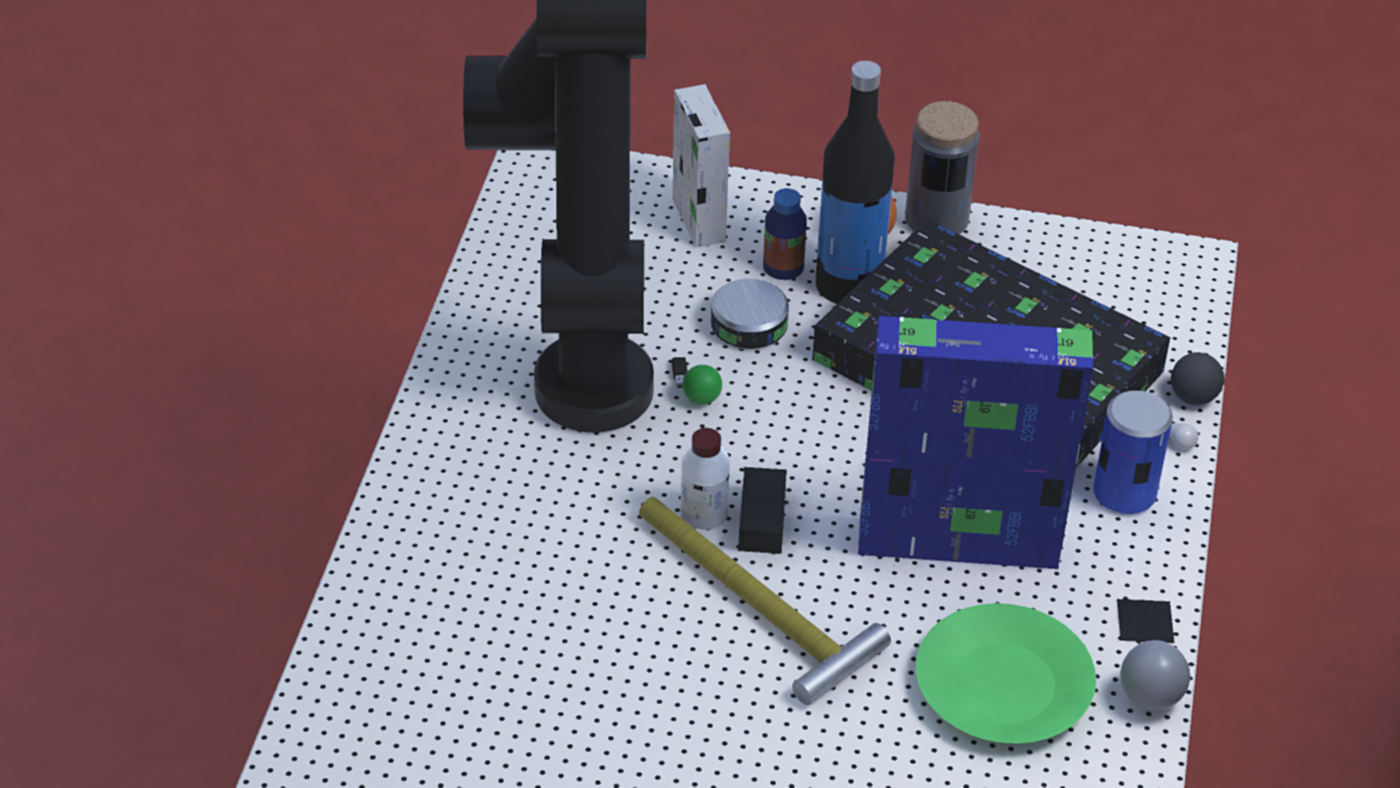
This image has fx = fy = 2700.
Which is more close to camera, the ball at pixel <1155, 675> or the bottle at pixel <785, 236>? Should be the ball.
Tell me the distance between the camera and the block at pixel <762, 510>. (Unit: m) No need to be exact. About 2.7 m.
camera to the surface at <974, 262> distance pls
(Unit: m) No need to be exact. 3.0 m.
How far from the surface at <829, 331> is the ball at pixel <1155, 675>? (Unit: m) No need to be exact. My estimate is 0.6 m.
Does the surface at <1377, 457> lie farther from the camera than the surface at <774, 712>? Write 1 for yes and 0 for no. 1
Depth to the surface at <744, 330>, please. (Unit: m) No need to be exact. Somewhere near 2.9 m.
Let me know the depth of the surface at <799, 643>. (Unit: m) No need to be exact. Its depth is about 2.6 m.
